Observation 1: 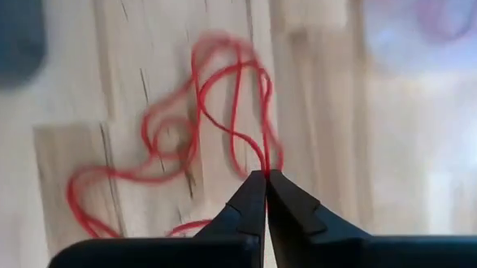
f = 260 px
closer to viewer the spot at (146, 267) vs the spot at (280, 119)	The spot at (146, 267)
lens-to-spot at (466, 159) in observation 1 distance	155 mm
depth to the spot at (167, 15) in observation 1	142 mm
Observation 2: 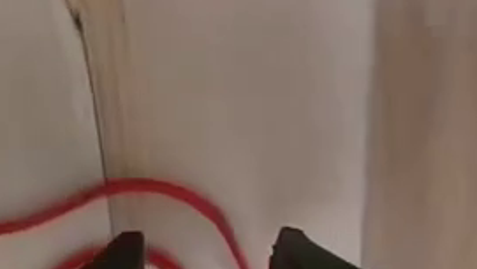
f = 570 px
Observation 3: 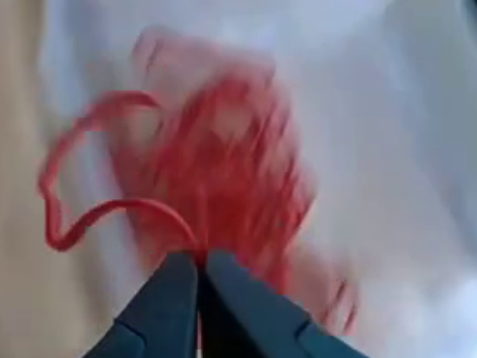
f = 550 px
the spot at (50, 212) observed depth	231 mm
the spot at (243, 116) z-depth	284 mm
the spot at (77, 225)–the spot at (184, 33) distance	125 mm
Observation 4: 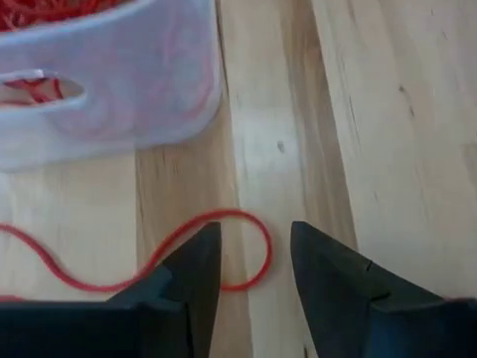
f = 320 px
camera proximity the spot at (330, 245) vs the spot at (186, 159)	The spot at (330, 245)
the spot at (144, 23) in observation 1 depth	142 mm
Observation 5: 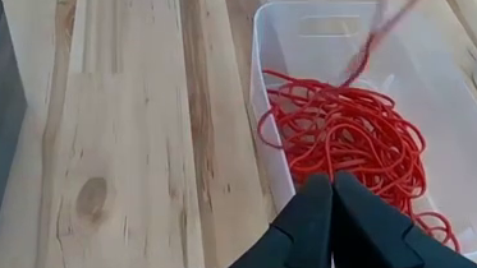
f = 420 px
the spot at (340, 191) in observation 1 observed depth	151 mm
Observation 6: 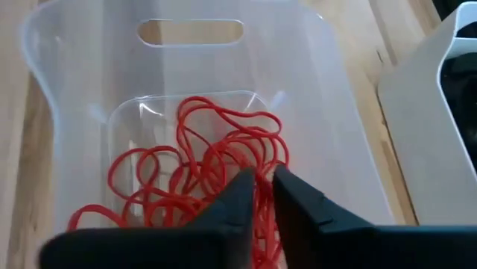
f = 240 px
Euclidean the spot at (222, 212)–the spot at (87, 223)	123 mm
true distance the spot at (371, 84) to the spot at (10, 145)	284 mm
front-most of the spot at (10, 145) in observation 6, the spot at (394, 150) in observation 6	The spot at (10, 145) in observation 6
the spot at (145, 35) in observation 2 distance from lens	102 mm
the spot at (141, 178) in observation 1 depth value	145 mm
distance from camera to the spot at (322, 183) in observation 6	187 mm
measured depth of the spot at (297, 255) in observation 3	280 mm
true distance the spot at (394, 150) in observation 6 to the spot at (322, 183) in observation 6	80 mm
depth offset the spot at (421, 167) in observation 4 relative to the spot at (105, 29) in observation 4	66 mm
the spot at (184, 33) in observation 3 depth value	298 mm
